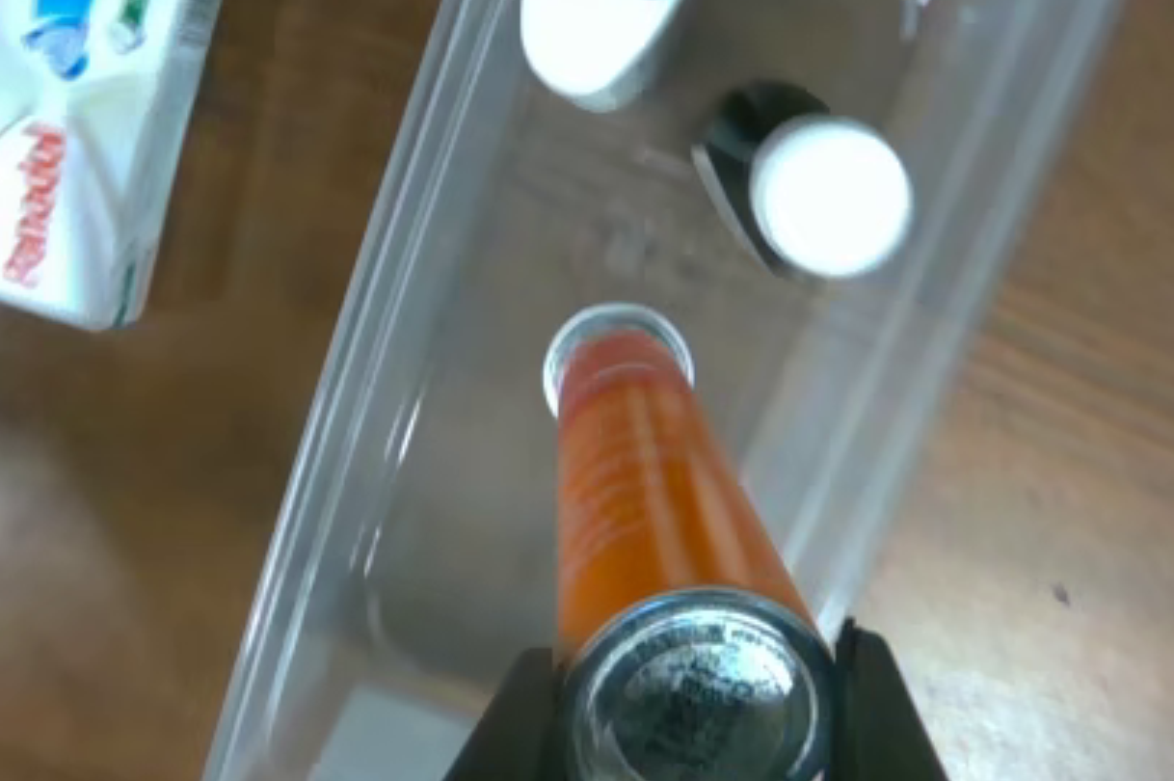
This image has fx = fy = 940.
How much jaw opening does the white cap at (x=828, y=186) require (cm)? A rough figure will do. approximately 3 centimetres
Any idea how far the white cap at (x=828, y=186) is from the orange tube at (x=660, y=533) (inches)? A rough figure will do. approximately 4 inches
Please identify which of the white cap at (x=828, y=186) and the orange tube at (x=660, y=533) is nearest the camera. the orange tube
